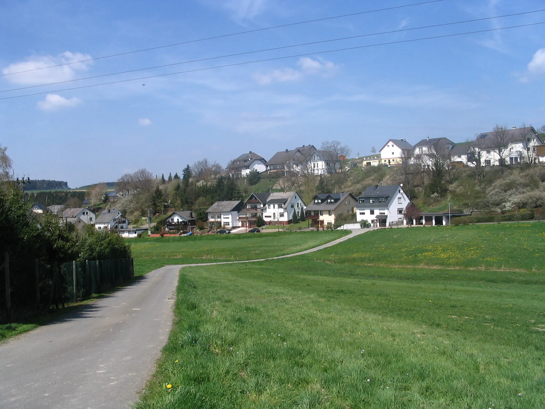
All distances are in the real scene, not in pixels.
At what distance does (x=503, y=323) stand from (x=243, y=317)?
8.53 m

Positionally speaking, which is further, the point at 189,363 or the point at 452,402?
the point at 189,363

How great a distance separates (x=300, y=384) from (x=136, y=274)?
117ft

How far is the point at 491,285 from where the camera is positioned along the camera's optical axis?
27406mm

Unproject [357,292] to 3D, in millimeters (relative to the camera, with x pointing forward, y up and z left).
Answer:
(20625, -4310, -4141)

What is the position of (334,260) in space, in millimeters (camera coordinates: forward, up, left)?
(48719, -6403, -7201)

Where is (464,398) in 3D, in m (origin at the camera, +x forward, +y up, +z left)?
(5.45, -2.50, -2.47)

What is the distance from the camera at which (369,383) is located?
5867 mm

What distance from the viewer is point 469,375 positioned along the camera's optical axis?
257 inches

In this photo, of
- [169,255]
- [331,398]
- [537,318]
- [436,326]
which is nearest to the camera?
[331,398]

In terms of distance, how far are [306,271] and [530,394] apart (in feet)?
109

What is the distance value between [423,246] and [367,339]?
44.2 m

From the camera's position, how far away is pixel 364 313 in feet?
45.5

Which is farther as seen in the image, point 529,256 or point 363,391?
point 529,256

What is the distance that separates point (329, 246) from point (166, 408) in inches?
2238

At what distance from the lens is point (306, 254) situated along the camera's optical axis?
55062 mm

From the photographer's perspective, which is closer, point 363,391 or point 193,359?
point 363,391

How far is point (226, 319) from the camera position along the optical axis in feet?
33.4

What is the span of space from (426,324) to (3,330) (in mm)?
11458

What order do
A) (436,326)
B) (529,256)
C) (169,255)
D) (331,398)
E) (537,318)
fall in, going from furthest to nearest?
(169,255) → (529,256) → (537,318) → (436,326) → (331,398)

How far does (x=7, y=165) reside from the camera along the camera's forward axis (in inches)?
1635

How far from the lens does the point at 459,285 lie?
1065 inches

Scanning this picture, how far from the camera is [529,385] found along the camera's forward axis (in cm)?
610
